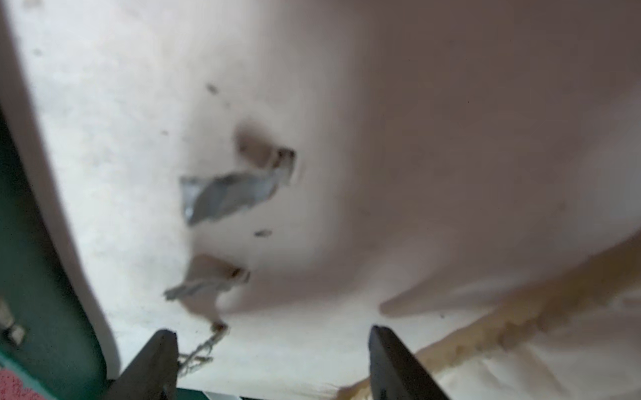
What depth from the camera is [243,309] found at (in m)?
0.098

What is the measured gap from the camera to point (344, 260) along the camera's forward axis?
0.261 ft

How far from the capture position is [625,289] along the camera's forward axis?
83 millimetres

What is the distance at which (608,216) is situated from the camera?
0.237 ft

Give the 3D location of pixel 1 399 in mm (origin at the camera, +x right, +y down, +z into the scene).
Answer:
(-534, 313, 523)

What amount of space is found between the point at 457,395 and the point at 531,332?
0.144 ft

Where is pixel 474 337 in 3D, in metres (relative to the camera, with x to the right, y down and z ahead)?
(0.045, 0.038, 0.116)

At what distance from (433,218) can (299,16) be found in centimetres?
4.6

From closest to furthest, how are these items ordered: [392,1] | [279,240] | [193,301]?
[392,1] → [279,240] → [193,301]

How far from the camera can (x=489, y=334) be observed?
0.365ft

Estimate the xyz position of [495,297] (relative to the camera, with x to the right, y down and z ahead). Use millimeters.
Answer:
(44, 23, 100)

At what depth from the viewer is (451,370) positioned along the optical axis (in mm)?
124

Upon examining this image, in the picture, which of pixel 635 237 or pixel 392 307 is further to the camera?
pixel 392 307

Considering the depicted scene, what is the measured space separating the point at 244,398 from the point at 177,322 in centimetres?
8.7

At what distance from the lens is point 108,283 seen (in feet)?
0.271

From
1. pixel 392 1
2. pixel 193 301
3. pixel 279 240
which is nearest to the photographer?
pixel 392 1

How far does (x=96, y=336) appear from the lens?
0.112 m

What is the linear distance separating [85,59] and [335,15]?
3.3 centimetres

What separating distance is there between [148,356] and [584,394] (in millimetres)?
126

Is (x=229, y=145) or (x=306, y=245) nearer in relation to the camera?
(x=229, y=145)

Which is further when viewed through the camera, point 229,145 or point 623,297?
point 623,297

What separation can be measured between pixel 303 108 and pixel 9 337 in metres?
0.076

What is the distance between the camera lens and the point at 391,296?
96mm
